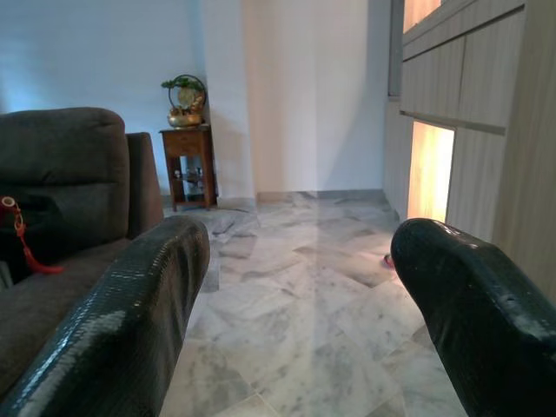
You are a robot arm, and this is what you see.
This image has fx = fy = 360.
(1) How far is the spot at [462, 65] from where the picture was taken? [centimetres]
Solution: Looks like 123.1 centimetres.
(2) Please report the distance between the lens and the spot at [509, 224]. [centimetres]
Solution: 102.2 centimetres from the camera.
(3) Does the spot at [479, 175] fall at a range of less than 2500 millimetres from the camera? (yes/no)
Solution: yes
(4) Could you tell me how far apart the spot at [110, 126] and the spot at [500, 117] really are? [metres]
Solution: Approximately 1.059 metres.
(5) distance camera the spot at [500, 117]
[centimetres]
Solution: 97.5 centimetres.
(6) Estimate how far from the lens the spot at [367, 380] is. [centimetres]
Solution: Depth: 110.4 centimetres.
